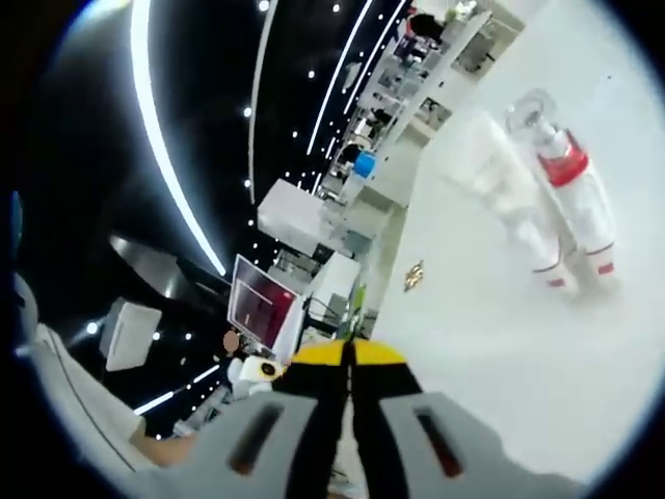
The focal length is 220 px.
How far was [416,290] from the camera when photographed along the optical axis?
0.440 metres

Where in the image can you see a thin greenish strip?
[356,304]

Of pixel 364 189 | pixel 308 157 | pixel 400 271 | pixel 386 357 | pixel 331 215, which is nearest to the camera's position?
pixel 386 357

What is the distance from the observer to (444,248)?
16.15 inches

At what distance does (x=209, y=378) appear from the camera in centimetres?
358.8

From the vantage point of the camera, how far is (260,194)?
4770 millimetres

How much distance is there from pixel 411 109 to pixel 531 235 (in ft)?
8.801

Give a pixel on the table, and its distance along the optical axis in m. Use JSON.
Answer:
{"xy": [487, 343], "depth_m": 0.201}

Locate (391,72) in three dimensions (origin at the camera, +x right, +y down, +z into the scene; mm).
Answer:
(1063, -4196, 4029)

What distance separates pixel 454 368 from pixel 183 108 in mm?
2845

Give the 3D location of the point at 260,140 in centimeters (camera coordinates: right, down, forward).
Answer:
(-164.2, -193.5, 353.1)

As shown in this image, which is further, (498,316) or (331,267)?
(331,267)

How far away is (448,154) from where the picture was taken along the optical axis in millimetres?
594

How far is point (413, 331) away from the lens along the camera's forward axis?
0.370 meters

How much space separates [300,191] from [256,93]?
2761 mm

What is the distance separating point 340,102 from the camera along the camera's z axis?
4.799 m

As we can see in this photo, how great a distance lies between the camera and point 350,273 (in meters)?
2.100

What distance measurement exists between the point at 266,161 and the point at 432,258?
458.3 cm

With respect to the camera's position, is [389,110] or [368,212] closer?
[368,212]
